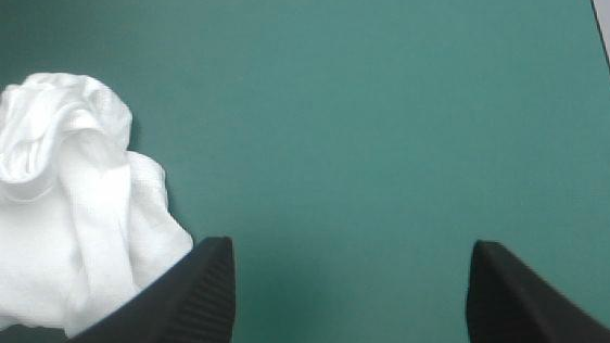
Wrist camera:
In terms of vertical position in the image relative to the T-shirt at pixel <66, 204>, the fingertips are further down.
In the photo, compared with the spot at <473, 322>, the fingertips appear higher.
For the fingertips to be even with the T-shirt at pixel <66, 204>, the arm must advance 173 mm.
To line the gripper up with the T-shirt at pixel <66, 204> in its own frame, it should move 162 mm left and 73 mm down.
